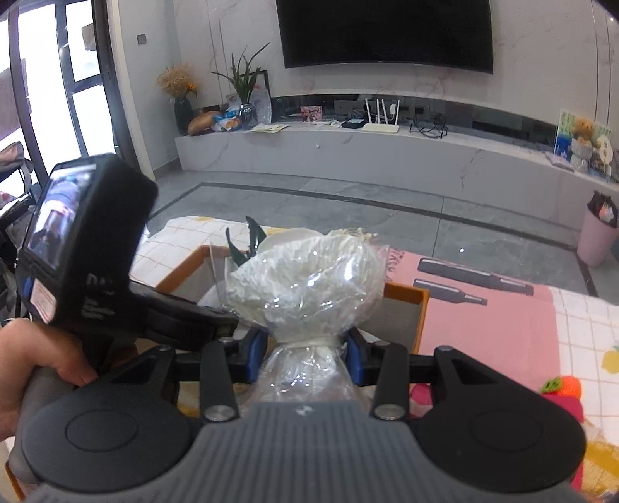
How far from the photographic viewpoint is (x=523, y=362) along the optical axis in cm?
23.1

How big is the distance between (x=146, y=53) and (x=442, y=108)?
2.241 m

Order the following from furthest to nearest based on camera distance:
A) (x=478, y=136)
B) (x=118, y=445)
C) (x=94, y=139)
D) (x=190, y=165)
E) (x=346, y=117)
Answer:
1. (x=94, y=139)
2. (x=190, y=165)
3. (x=346, y=117)
4. (x=478, y=136)
5. (x=118, y=445)

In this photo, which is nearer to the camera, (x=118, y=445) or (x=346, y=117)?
(x=118, y=445)

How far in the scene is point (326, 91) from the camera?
1563 millimetres

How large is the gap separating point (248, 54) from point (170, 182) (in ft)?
3.687

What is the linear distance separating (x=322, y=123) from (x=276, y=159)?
1.212 ft

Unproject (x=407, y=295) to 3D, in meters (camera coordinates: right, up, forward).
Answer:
(0.069, -0.024, 0.186)

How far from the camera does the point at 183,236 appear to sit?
1.614 feet

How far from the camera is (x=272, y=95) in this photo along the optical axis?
174.2 cm

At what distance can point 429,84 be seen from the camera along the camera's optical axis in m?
1.257

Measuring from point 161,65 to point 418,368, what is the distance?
2.674 m

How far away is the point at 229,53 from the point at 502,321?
7.192ft

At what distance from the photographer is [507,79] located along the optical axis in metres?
1.005

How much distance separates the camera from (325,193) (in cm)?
150.0

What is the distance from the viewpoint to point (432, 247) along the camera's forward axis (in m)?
1.052

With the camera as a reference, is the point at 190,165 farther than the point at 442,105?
Yes

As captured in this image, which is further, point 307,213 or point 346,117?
point 346,117

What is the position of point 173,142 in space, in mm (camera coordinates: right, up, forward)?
(-1151, 1032, 2187)

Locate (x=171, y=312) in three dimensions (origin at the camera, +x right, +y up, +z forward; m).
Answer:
(-0.060, -0.023, 0.119)

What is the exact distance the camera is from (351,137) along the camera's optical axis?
142.3 centimetres

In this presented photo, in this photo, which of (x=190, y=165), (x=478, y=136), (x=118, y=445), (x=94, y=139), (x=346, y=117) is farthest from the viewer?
(x=94, y=139)

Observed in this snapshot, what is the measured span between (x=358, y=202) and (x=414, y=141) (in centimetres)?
43.0
